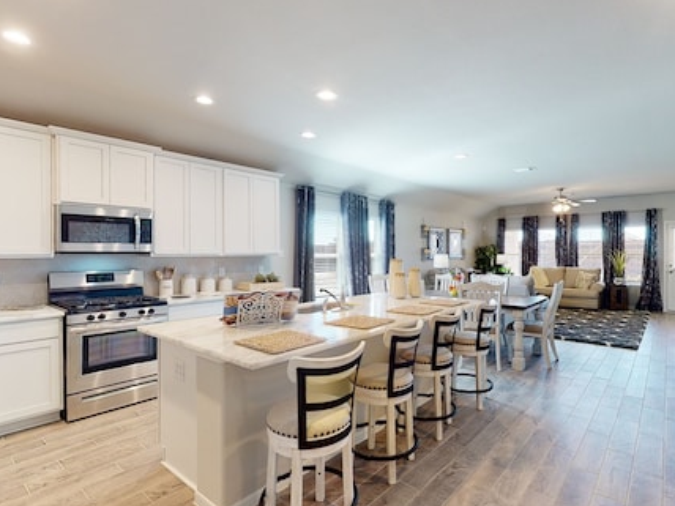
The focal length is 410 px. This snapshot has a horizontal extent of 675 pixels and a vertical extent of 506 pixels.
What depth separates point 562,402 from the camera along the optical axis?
3440 mm

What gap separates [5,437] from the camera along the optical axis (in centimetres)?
319

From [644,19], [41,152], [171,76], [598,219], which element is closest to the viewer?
[644,19]

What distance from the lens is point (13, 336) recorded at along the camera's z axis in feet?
10.6

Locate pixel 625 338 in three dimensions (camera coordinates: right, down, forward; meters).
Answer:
(4.30, 1.27, 5.74)

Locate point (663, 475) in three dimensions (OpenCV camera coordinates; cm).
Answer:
(196, 133, 229)

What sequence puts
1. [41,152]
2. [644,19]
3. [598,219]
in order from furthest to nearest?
[598,219] > [41,152] > [644,19]

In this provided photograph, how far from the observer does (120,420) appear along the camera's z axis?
11.3ft

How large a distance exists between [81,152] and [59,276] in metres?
1.11

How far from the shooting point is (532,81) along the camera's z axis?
2815 mm

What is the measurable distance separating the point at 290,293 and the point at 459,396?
1986 millimetres

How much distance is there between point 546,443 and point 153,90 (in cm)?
379

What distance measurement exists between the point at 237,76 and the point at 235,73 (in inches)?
1.9

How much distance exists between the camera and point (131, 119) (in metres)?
3.71

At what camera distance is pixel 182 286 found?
4.65m

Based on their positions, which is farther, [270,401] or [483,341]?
[483,341]

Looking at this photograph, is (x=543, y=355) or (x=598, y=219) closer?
(x=543, y=355)

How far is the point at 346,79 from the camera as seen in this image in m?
2.89

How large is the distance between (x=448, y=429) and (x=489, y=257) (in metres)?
7.90

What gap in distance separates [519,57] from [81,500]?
142 inches

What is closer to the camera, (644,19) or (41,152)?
(644,19)

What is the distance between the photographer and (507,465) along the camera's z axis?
250 centimetres

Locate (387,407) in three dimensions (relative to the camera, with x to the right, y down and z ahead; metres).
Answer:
(0.31, 0.92, 2.43)
